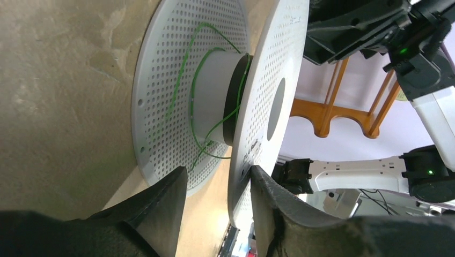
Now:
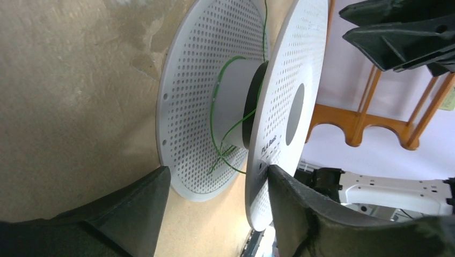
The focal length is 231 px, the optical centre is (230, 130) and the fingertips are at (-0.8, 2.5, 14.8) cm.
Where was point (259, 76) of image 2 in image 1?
[240, 70]
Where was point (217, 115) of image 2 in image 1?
[197, 114]
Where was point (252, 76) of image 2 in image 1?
[232, 70]
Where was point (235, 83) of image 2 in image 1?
[215, 78]
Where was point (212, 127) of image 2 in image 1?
[192, 127]
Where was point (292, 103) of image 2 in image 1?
[274, 98]
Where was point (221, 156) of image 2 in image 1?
[202, 150]
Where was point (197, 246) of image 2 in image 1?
[178, 247]
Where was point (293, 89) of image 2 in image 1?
[275, 85]
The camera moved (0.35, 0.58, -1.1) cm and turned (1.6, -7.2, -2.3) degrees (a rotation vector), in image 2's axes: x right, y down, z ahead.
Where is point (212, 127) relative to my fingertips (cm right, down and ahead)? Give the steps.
Match in image 1: (192, 127)
Lens distortion: small
Without the rotation = (192, 127) rotated by (-1.6, 7.2, 2.3) degrees = (221, 133)
Disparity in x = 221 - 212 = 9 px, too small to triangulate
Depth ≈ 20.3 cm
Right of the camera = (x - centre x) · depth / focal length = (212 - 230) · 20.3 / 231 = -1.6 cm
Down from the camera = (y - centre y) · depth / focal length = (127 - 130) · 20.3 / 231 = -0.3 cm
Offset = (right, down, depth) - fingertips = (-1.6, -0.3, 20.3) - (-0.8, 2.5, 14.8) = (-0.8, -2.8, 5.5) cm
Between the fingers? no
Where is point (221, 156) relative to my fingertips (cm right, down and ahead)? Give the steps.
Match in image 1: (202, 150)
Lens distortion: small
Without the rotation = (202, 150) rotated by (-1.6, 7.2, 2.3) degrees = (230, 156)
Disparity in x = 230 - 221 = 9 px, too small to triangulate
Depth ≈ 23.5 cm
Right of the camera = (x - centre x) · depth / focal length = (221 - 230) · 23.5 / 231 = -0.9 cm
Down from the camera = (y - centre y) · depth / focal length = (156 - 130) · 23.5 / 231 = 2.6 cm
Offset = (right, down, depth) - fingertips = (-0.9, 2.6, 23.5) - (-0.8, 2.5, 14.8) = (-0.1, 0.1, 8.7) cm
Between the fingers? no
